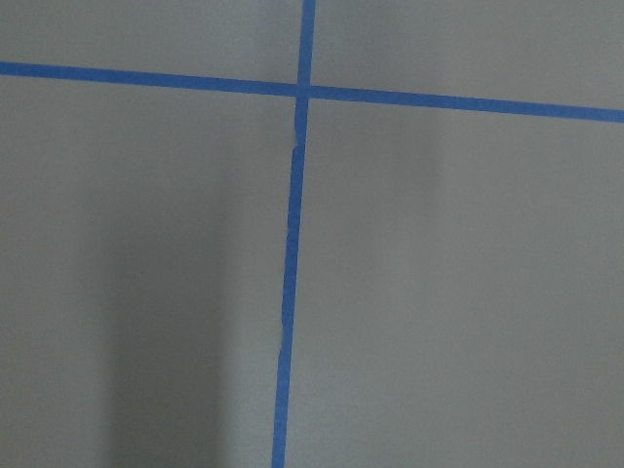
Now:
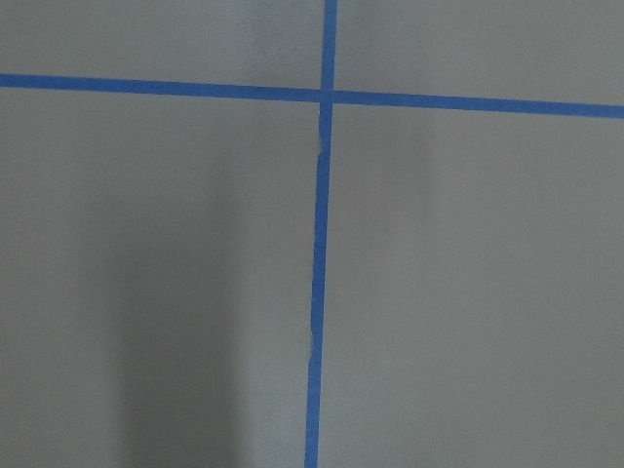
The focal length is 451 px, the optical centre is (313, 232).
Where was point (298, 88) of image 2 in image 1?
[275, 82]
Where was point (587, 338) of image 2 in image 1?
[556, 338]
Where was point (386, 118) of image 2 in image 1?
[362, 114]
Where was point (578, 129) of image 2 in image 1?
[553, 130]
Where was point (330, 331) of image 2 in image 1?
[300, 324]
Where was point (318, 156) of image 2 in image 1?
[293, 150]
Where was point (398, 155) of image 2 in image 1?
[373, 151]
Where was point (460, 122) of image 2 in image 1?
[435, 120]
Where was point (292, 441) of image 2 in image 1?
[261, 432]
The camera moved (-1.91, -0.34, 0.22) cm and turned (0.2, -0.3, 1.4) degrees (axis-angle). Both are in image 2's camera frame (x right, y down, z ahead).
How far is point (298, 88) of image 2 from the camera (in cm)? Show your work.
In image 1: (275, 82)
Lens distortion: small
Corrected for the turn = (275, 82) rotated by (-0.2, 0.3, -1.4) degrees = (274, 85)
Parallax in x = 274 − 298 = -24 px
Pixels from centre = 274 − 313 = -39 px
Depth = (focal length × move right − pixels from centre × move ahead) / parallax = (451 × (-1.91) − (-39) × 0.22) / (-24) = (-861.41 − (-8.58)) / (-24) = -852.83 / (-24) = 35.5 cm
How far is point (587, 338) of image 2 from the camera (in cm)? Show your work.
In image 1: (556, 338)
Lens distortion: small
Corrected for the turn = (556, 338) rotated by (-0.2, 0.3, -1.4) degrees = (562, 334)
Parallax in x = 562 − 587 = -25 px
Pixels from centre = 562 − 313 = 249 px
Depth = (focal length × move right − pixels from centre × move ahead) / parallax = (451 × (-1.91) − 249 × 0.22) / (-25) = (-861.41 − 54.78) / (-25) = -916.19 / (-25) = 36.6 cm
